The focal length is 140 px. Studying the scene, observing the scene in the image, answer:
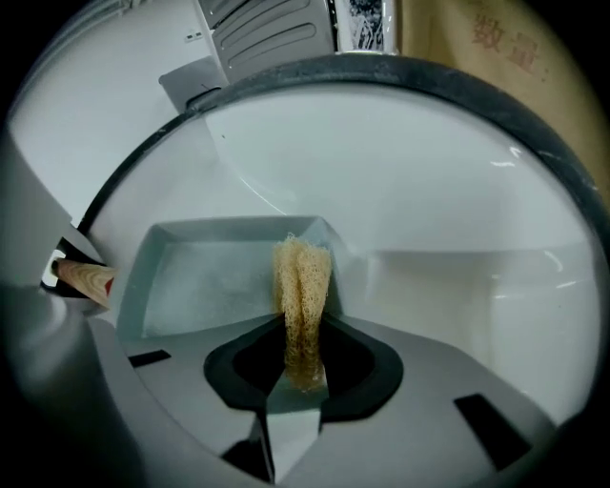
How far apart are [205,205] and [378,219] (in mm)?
203

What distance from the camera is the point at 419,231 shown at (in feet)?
0.279

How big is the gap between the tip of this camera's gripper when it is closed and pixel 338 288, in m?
0.038

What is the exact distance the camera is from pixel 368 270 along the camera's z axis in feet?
0.424

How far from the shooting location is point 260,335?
0.064 metres

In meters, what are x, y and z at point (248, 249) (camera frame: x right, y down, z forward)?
(-0.066, 0.007, 0.157)

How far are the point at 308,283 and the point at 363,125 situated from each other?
10.4 centimetres

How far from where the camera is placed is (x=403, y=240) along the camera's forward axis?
0.100 metres

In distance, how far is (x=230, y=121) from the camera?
0.408 feet

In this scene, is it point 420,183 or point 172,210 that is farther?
point 172,210

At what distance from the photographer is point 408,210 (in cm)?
8.3

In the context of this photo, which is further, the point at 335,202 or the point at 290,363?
the point at 335,202

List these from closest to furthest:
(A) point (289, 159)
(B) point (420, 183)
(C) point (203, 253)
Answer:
(B) point (420, 183)
(A) point (289, 159)
(C) point (203, 253)

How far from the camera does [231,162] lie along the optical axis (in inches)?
7.02

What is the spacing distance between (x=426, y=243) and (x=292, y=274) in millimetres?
100

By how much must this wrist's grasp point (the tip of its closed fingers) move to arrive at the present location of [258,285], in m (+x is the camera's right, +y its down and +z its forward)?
(-0.041, -0.010, 0.031)

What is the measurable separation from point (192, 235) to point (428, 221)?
0.730 ft

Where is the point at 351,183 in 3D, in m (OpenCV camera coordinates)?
(0.034, -0.044, 0.100)

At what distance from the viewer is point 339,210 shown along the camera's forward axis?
0.126m

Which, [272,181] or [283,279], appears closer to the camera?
[283,279]

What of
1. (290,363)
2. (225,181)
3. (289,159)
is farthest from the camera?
(225,181)

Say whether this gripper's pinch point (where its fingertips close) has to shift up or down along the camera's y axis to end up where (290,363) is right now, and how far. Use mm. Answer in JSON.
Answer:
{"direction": "down", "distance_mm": 35}

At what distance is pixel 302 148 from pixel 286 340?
0.476 ft

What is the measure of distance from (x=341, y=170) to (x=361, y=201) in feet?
0.093

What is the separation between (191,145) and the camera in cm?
15.4

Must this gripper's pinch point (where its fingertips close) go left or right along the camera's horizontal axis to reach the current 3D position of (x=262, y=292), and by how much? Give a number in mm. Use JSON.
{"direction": "left", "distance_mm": 36}

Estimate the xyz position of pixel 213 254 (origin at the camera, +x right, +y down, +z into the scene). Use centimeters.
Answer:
(-10.6, 1.4, 14.7)
